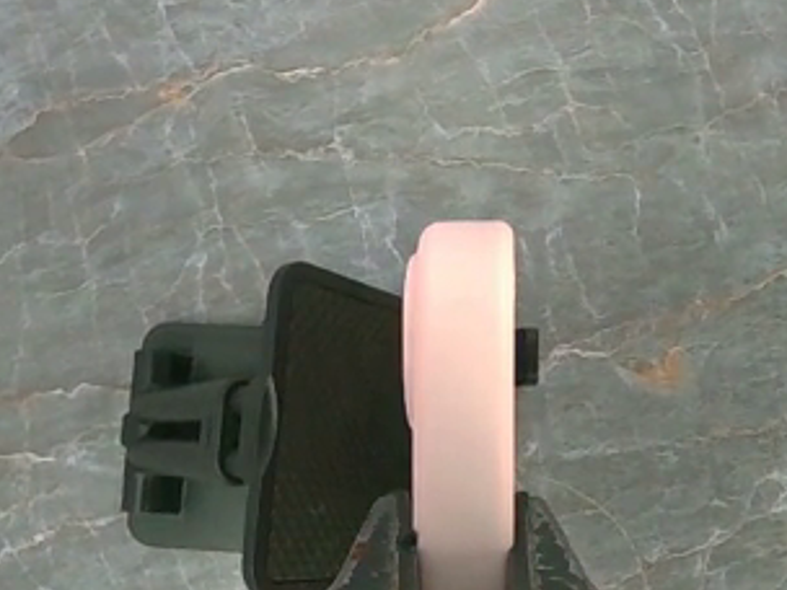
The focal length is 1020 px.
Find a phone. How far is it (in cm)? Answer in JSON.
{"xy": [464, 345], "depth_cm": 12.0}
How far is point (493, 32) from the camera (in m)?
0.329
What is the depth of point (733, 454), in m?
0.316
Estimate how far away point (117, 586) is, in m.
0.319
